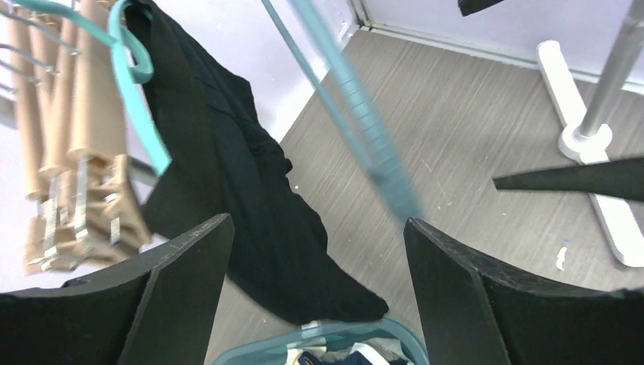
Prompt: Judging by depth from the camera, is the teal basket at pixel (365, 331) closer or farther than the black garment at pixel (224, 176)?
Response: Farther.

Prompt: Which side of the jaws is the teal basket at pixel (365, 331) on in the picture, left or right?
Response: Right.

Prompt: which direction does the teal basket at pixel (365, 331) need to be dragged to reach the black garment at pixel (224, 176), right or left?
Response: Left.

